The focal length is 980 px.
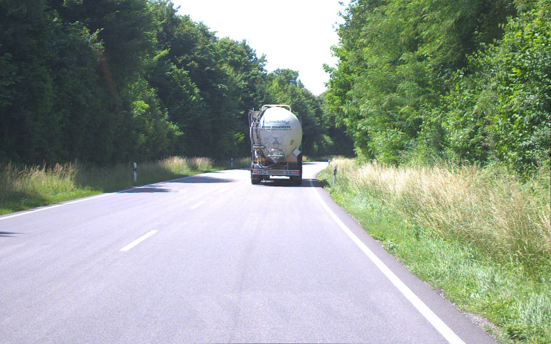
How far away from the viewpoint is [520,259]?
456 inches

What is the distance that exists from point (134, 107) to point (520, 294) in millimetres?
52073

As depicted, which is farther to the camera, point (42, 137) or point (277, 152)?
point (277, 152)

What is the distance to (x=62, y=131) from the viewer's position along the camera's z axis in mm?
44983

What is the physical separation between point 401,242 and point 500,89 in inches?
335

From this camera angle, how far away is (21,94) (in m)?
40.9

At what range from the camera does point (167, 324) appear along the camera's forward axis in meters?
8.84

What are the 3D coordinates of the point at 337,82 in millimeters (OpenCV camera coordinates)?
(4278, -5723, 65600)

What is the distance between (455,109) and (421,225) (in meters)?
18.0

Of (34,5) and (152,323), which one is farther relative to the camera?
(34,5)

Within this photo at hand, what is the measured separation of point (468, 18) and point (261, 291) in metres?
18.1

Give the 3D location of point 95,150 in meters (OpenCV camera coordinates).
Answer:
(-9.58, -0.94, 53.02)

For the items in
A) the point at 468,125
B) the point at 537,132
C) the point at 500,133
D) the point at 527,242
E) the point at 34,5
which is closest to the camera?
the point at 527,242

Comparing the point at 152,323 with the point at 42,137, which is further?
the point at 42,137

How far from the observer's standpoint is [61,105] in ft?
149

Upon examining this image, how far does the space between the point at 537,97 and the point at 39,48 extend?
2773cm

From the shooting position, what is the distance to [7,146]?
4067cm

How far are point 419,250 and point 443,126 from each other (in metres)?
21.4

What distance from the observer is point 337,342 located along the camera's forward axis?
8093 mm

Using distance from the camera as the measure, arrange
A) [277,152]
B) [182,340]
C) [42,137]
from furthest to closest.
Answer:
[277,152] > [42,137] > [182,340]

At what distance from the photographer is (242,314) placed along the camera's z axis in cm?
935

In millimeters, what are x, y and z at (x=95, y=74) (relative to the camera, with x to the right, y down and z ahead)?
(-8956, -4723, 49446)

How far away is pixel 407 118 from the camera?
45432 millimetres
